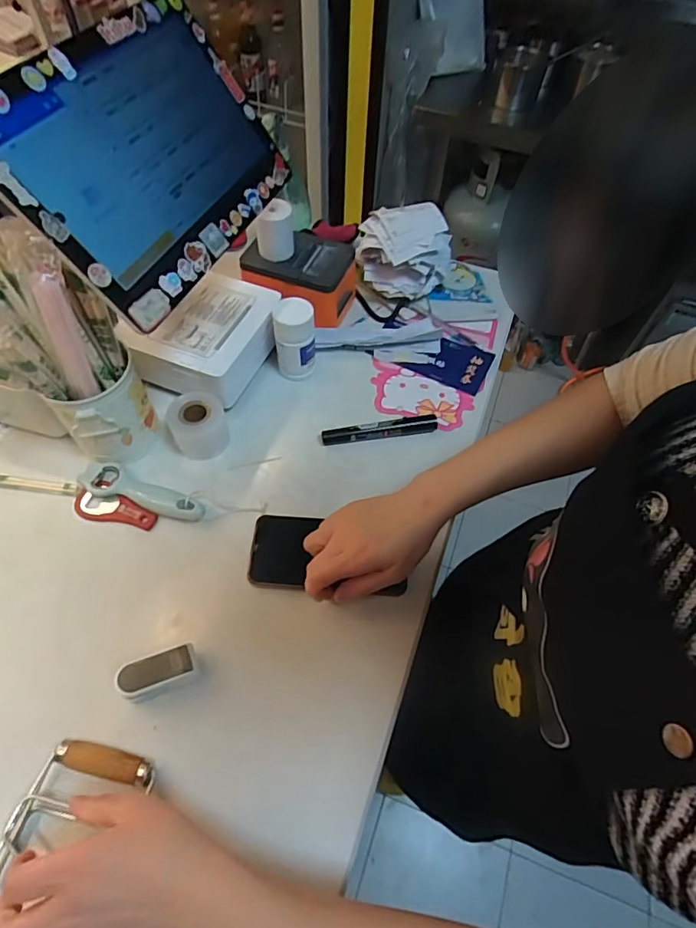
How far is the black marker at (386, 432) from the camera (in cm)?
59.0
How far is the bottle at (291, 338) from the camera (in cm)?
61.0
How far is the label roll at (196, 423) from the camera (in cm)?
56.2
